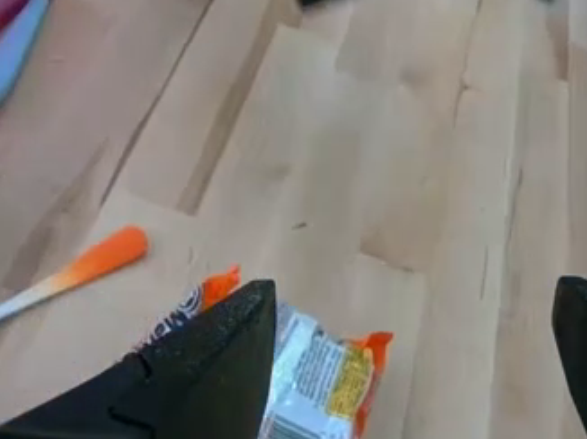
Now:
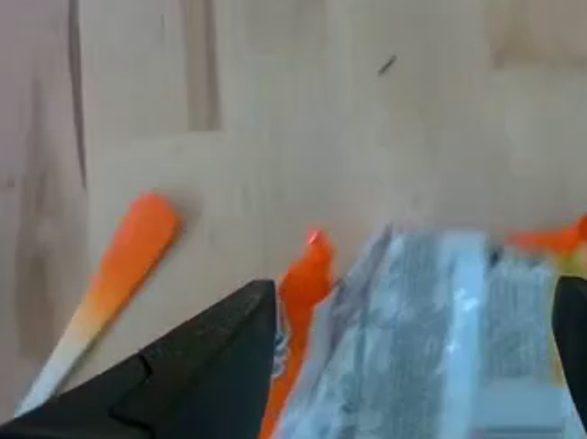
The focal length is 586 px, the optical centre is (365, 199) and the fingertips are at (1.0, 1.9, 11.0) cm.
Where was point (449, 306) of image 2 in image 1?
[286, 342]
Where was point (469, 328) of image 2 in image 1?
[291, 358]
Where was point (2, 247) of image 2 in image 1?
[30, 218]
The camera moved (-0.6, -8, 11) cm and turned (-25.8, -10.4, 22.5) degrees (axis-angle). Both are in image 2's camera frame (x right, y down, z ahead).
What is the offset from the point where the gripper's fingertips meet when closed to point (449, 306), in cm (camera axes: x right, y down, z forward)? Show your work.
Match in image 1: (286, 342)
Lens distortion: small
With the camera's turn undone = (286, 342) rotated by (25.8, 10.4, -22.5) degrees = (400, 78)
Parallax in y = 78 − 306 = -228 px
Pixels from centre = 78 − 199 = -121 px
Depth = (focal length × move down − pixels from centre × move ahead) ÷ parallax = (586 × (-8) − (-121) × 11) ÷ (-228) = (-4688 − (-1331)) ÷ (-228) = -3357 ÷ (-228) = 14.7 cm
Right of the camera = (x − centre x) × depth ÷ focal length = (449 − 365) × 14.7 ÷ 586 = 2.1 cm
Down from the camera = (y − centre y) × depth ÷ focal length = (306 − 199) × 14.7 ÷ 586 = 2.7 cm
From the fingertips = (right, down, depth) − fingertips = (2.1, 2.7, 14.7) − (1.0, 1.9, 11.0) = (1.1, 0.8, 3.7) cm
Between the fingers? no
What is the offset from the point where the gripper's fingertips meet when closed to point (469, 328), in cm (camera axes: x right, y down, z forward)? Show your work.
Match in image 1: (291, 358)
Lens distortion: small
With the camera's turn undone = (291, 358) rotated by (25.8, 10.4, -22.5) degrees = (411, 90)
Parallax in y = 90 − 328 = -238 px
Pixels from centre = 90 − 199 = -109 px
Depth = (focal length × move down − pixels from centre × move ahead) ÷ parallax = (586 × (-8) − (-109) × 11) ÷ (-238) = (-4688 − (-1199)) ÷ (-238) = -3489 ÷ (-238) = 14.7 cm
Right of the camera = (x − centre x) × depth ÷ focal length = (469 − 365) × 14.7 ÷ 586 = 2.6 cm
Down from the camera = (y − centre y) × depth ÷ focal length = (328 − 199) × 14.7 ÷ 586 = 3.2 cm
From the fingertips = (right, down, depth) − fingertips = (2.6, 3.2, 14.7) − (1.0, 1.9, 11.0) = (1.6, 1.3, 3.7) cm
Between the fingers? no
